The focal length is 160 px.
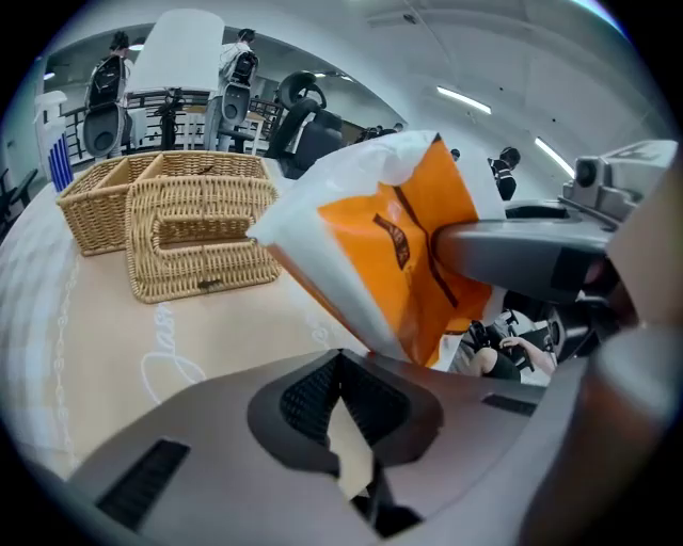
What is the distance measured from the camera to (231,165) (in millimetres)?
218

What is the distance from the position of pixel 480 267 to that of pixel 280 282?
8.15 inches

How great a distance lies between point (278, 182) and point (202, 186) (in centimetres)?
30.5

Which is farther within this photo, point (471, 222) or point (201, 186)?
point (201, 186)

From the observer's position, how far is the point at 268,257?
188 mm

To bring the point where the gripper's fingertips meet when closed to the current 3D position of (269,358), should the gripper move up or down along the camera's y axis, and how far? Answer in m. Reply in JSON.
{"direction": "down", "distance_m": 0.033}

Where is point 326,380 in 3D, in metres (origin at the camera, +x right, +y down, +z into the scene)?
(-0.007, 0.052, 0.068)

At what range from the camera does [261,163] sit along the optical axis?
0.222 metres

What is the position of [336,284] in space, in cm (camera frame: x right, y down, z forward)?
(-0.2, 0.5, 6.2)

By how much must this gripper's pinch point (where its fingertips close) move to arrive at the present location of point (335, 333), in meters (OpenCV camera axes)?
(-0.015, 0.023, 0.084)

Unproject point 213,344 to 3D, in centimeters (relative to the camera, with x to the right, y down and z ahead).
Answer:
(-12.2, 7.0, 12.4)

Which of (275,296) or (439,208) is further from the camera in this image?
(275,296)

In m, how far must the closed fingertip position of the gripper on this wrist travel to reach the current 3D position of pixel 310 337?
0.082

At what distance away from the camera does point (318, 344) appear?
0.174m

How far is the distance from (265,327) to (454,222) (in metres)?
0.192

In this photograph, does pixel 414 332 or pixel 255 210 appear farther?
pixel 255 210

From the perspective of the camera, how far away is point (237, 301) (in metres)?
0.163

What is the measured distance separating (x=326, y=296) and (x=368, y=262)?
23 mm

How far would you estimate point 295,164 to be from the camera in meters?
0.478

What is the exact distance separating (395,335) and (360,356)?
0.023 metres

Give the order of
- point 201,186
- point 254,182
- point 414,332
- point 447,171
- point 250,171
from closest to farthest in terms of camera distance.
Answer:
point 447,171
point 414,332
point 201,186
point 254,182
point 250,171

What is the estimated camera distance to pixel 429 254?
94mm

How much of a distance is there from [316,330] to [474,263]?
169mm

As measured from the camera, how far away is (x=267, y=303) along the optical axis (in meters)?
0.179

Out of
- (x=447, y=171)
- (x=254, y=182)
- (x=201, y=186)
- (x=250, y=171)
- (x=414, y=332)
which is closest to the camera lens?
(x=447, y=171)

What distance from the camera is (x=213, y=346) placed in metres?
0.123

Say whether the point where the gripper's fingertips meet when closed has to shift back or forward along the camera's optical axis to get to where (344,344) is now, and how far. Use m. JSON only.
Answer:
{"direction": "forward", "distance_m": 0.078}
